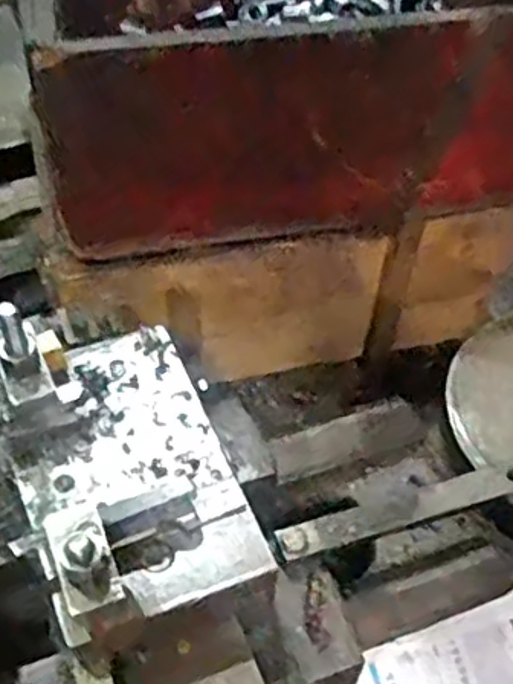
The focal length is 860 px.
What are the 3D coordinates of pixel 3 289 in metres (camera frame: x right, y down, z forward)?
(-0.262, -0.053, 0.895)

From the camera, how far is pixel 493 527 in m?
0.55

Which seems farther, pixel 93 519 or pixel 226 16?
pixel 226 16

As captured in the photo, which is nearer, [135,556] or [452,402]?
[135,556]

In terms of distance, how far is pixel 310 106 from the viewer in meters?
0.58

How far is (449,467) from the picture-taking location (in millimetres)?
588

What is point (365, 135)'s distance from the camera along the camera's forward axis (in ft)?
1.92

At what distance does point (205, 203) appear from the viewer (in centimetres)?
62.1

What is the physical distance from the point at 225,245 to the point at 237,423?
146mm

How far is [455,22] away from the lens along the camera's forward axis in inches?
21.10

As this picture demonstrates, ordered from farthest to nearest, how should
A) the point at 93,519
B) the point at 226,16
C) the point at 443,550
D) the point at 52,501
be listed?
the point at 226,16 → the point at 443,550 → the point at 52,501 → the point at 93,519

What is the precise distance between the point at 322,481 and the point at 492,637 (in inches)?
6.33

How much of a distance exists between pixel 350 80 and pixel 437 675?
395 millimetres

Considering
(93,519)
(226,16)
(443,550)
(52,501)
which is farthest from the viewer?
(226,16)

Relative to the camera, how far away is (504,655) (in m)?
0.58

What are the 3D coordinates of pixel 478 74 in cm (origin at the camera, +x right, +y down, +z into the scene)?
(13.8, -16.6, 56.4)

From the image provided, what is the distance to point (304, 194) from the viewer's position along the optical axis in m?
0.62

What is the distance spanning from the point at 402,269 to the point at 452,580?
0.899ft

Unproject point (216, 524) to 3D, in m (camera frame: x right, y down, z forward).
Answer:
(-0.022, 0.097, 0.452)

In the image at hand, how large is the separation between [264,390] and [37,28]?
0.36 meters

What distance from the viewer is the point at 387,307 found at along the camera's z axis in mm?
725

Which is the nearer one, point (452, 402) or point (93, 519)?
point (93, 519)

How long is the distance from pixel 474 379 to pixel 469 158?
157 millimetres
